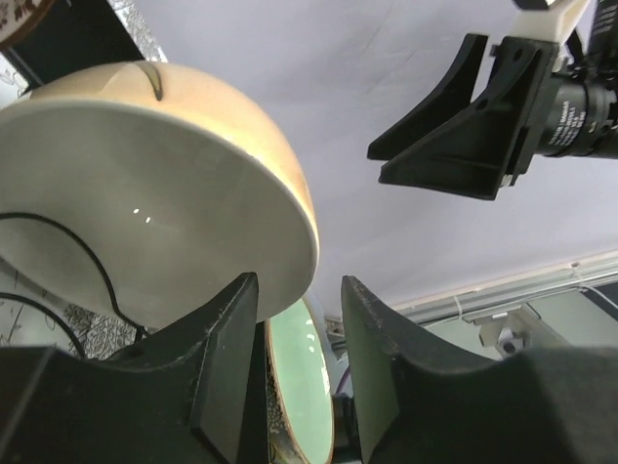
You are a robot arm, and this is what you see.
Operator: What's the distance to point (307, 157) from the camera position?
Robot: I'd estimate 49.5 cm.
Operator: In this picture, how far from the camera is point (431, 99)?
Robot: 30.7 cm or so.
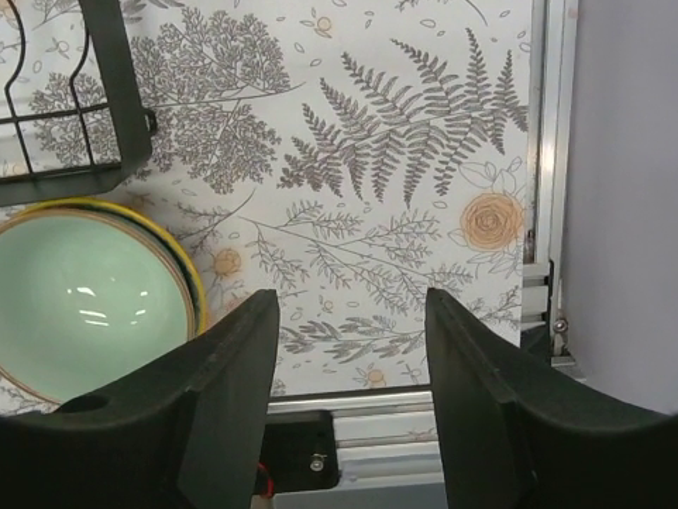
Operator: What's the distance to point (295, 69) from the camera position?
Robot: I'd estimate 31.5 cm.
Operator: In this picture, how far from the camera is point (71, 198)?
Robot: 27.5 cm or so.
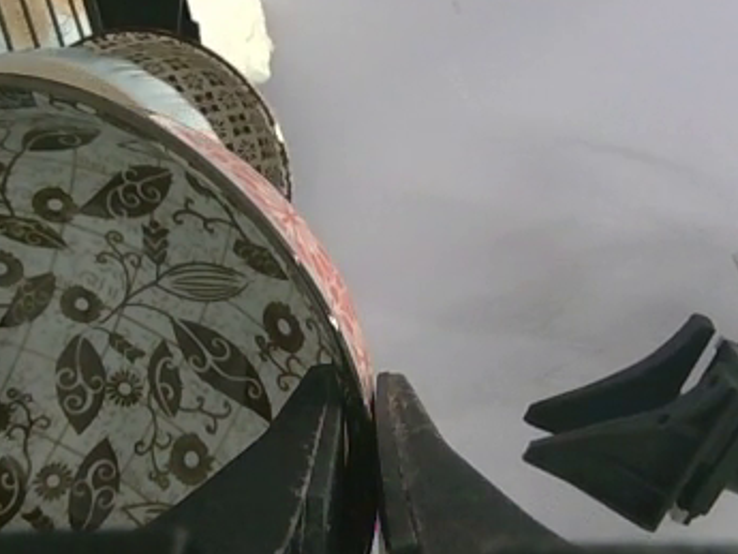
Operator: What's the distance to point (315, 272) from the camera position?
Robot: I'd estimate 12.9 cm.
Operator: In this picture, how far from the camera is point (202, 24)?
Robot: 47.5 cm or so.
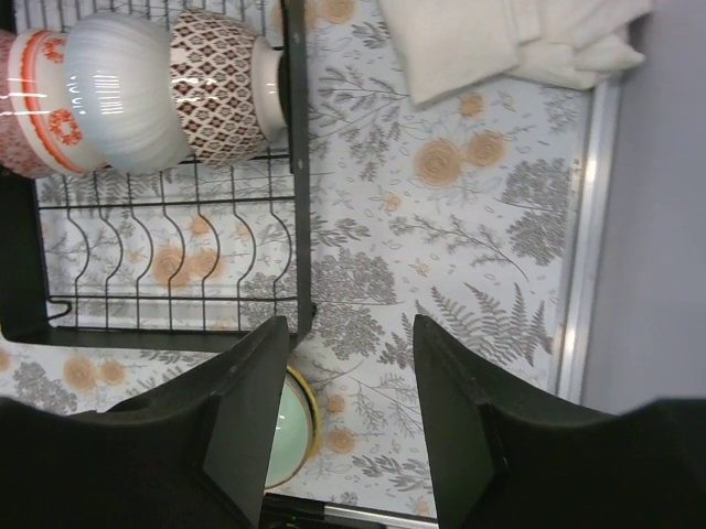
Operator: What's the distance to point (365, 402) from the camera position?
Robot: I'd estimate 42.2 cm.
Operator: In this picture, how far from the camera is point (128, 118)?
Robot: 29.9 cm or so.
